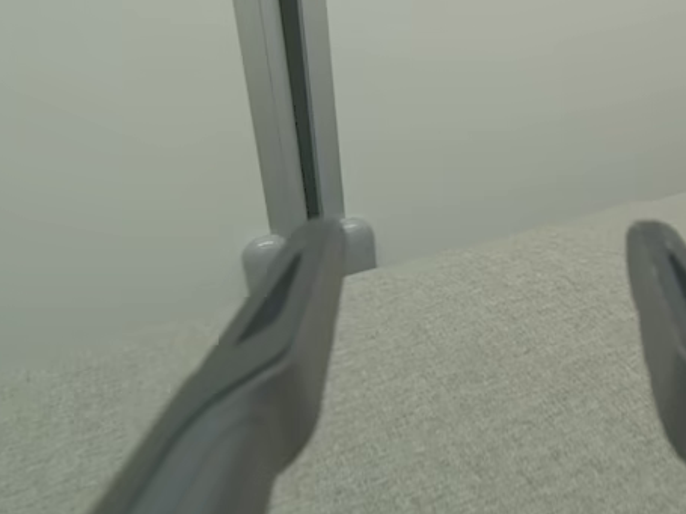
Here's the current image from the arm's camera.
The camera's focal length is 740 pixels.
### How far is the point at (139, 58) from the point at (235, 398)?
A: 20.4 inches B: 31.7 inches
A

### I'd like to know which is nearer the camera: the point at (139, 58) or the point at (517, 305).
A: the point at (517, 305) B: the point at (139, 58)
A

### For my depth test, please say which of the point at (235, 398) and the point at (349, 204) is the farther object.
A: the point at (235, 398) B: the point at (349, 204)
B

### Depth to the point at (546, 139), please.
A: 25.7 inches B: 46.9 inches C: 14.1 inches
A

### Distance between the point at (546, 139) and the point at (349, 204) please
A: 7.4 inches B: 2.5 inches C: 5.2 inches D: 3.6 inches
A

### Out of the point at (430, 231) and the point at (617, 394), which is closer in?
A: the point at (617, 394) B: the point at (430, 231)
A

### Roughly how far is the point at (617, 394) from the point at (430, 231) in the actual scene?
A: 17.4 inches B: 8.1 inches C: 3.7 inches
A

